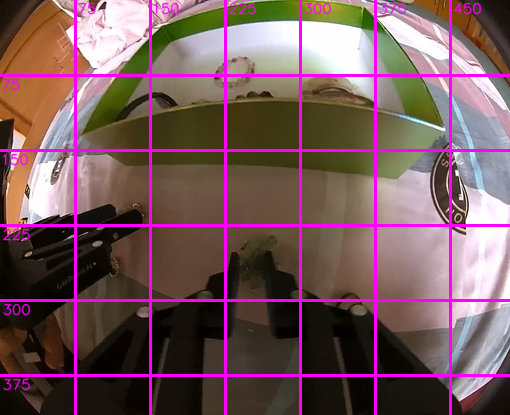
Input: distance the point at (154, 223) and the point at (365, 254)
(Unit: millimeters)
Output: About 173 millimetres.
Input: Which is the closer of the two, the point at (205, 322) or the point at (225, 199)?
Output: The point at (205, 322).
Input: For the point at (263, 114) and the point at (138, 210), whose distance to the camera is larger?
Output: The point at (138, 210).
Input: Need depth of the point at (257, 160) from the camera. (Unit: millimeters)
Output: About 144 millimetres.
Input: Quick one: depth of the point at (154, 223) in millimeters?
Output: About 160 millimetres.
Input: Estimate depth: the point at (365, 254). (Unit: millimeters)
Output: About 119 millimetres.
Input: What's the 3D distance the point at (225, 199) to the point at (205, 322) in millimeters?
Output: About 100 millimetres.
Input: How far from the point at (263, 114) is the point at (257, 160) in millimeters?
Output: About 54 millimetres.
